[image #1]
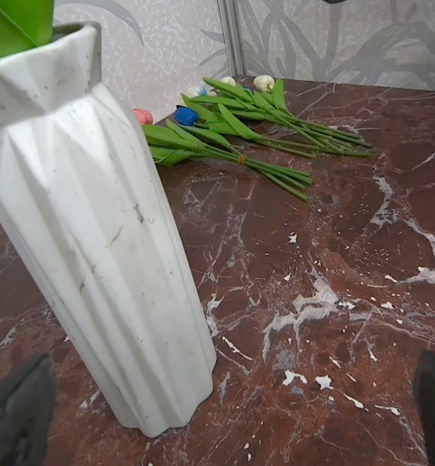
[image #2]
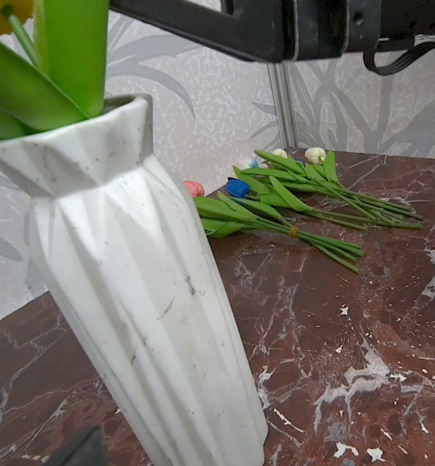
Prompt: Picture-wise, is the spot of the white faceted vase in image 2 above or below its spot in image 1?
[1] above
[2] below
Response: [2] below

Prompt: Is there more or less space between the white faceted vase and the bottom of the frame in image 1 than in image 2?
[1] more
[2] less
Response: [1] more

